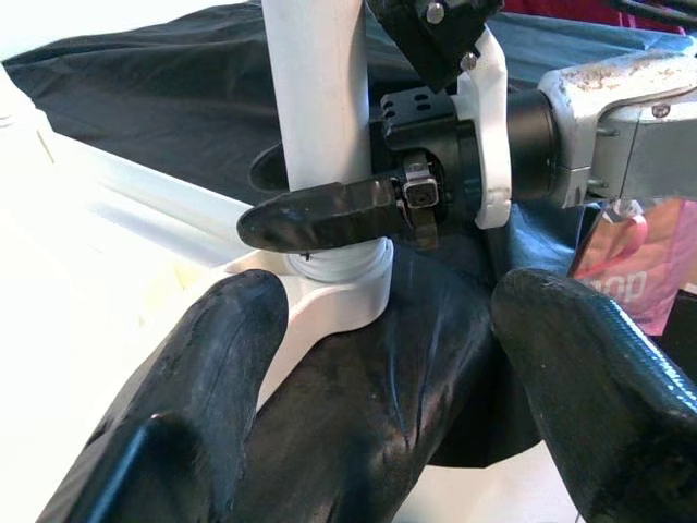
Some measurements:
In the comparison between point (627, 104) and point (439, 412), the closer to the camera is point (627, 104).
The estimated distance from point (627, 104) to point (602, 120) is 1.0cm.
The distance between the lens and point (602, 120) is 16.5cm.
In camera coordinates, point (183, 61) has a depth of 47.7cm.
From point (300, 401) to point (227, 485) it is 14.9cm.
